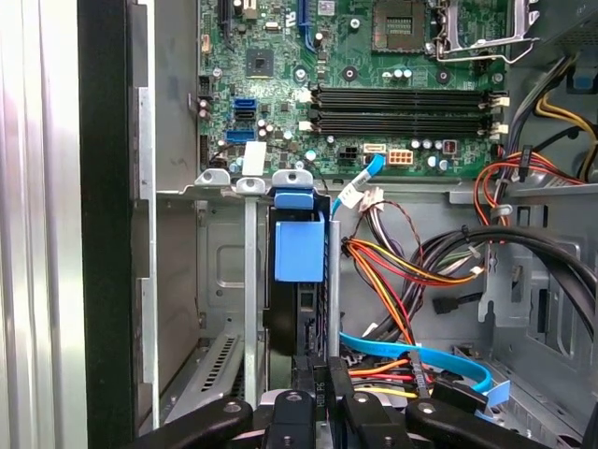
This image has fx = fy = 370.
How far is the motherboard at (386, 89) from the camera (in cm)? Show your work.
True span ≈ 24.2 cm
Edges: (198, 89), (502, 89)
Span in the image = 502 − 198 = 304 px
Depth = focal length × true span ÷ span in the image = 370 × 24.2 ÷ 304 = 29.5 cm
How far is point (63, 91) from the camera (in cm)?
31.1
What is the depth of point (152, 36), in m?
0.146
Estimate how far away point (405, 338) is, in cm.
24.3
